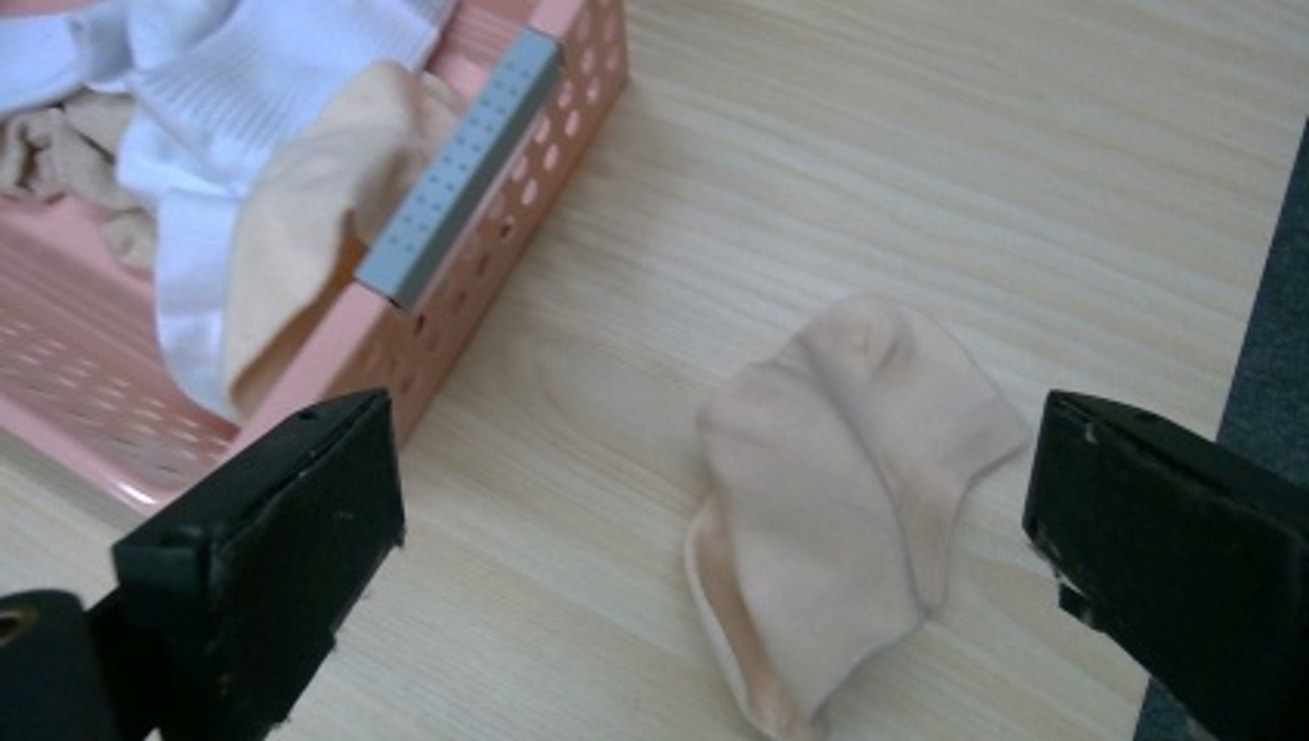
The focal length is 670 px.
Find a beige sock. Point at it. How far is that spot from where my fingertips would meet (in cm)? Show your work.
Where the fingertips would meet: at (706, 409), depth ~ 11.2 cm
Beige sock: at (856, 430), depth ~ 21.9 cm
Forward = object depth - fingertip depth = 21.9 - 11.2 = 10.7 cm
Right of the fingertips ~ 5.8 cm
Down from the fingertips ~ 1.3 cm
Distance = sqrt(forward**2 + right**2 + down**2) = sqrt(10.7**2 + 5.8**2 + 1.3**2) = 12.2 cm
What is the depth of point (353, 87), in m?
0.216
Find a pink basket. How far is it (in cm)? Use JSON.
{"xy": [94, 406], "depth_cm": 17.9}
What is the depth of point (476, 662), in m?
0.208
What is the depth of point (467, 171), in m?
0.161
